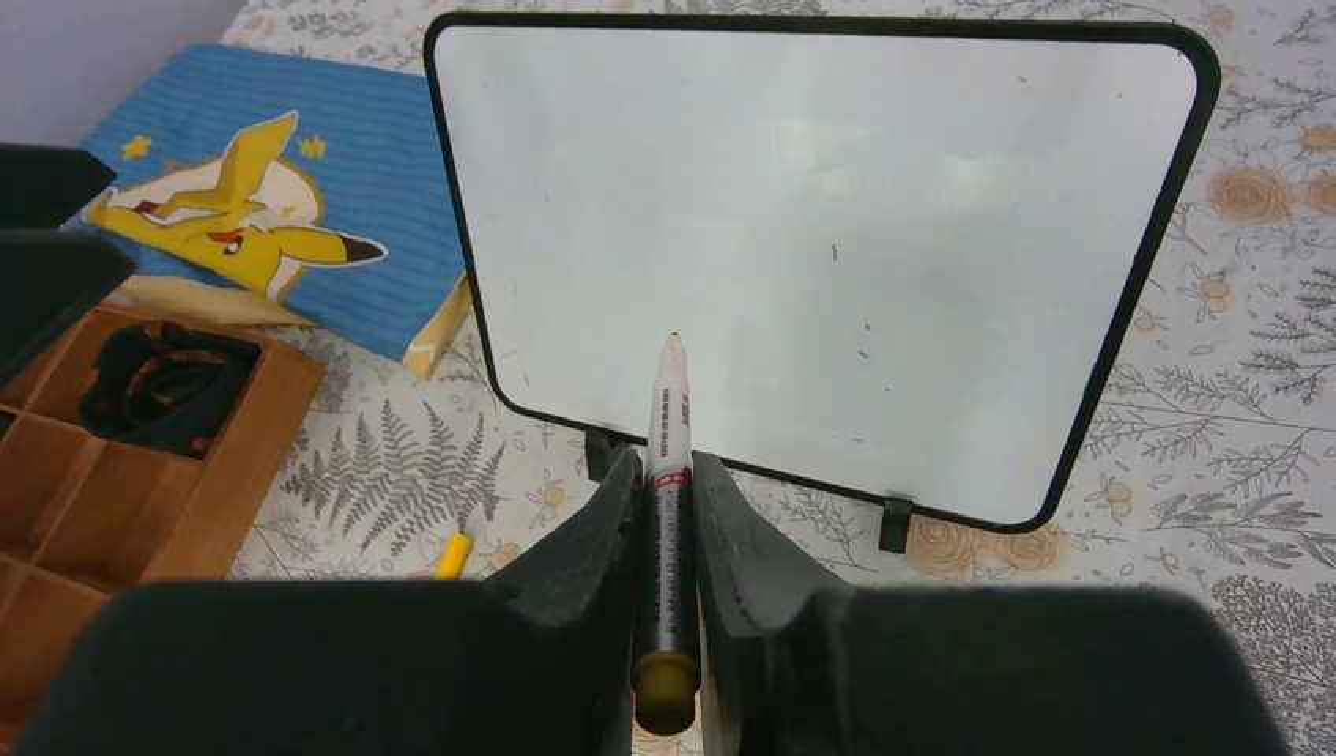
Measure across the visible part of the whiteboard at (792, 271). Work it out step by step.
Actual span: about 29.6 cm
Opposite edges: (470, 265), (1143, 278)
Span in pixels = sqrt((1143 - 470)^2 + (278 - 265)^2) = 673 px
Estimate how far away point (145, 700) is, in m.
0.031
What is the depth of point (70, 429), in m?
0.461
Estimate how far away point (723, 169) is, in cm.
27.5
